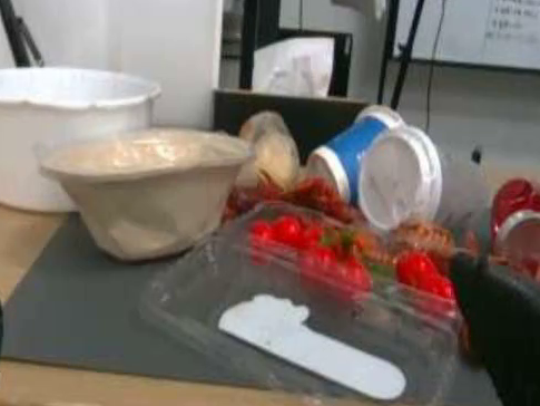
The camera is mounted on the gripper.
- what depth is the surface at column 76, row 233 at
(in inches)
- I'd estimate 19.4 inches.
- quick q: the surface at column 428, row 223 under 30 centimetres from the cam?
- No
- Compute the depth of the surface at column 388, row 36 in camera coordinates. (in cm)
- Around 268.5 centimetres.
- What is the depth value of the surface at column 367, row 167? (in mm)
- The depth is 578 millimetres.
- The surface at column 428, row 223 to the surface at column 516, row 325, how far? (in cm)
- 44.0 centimetres
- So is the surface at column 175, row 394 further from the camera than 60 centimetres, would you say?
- No
